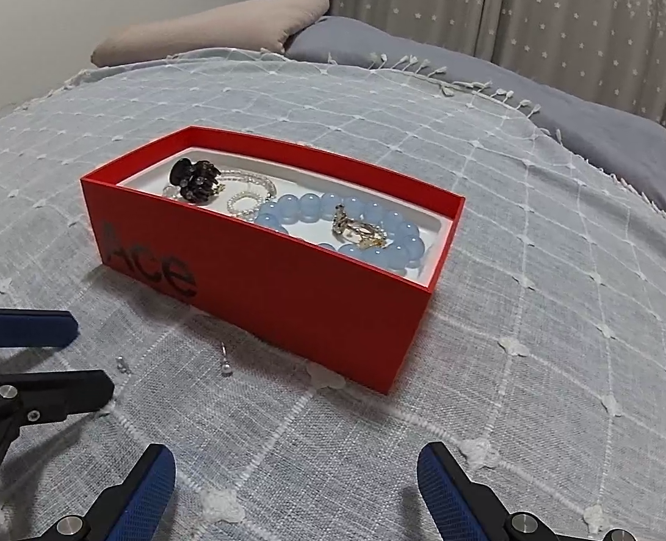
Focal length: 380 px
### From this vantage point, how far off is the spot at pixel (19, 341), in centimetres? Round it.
roughly 13 centimetres

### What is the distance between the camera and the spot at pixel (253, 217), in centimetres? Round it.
roughly 18 centimetres

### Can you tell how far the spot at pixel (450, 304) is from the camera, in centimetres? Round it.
roughly 21 centimetres

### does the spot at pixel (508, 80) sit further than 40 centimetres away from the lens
yes

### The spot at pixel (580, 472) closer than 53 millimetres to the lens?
no

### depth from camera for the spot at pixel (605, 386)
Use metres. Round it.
roughly 0.17 metres

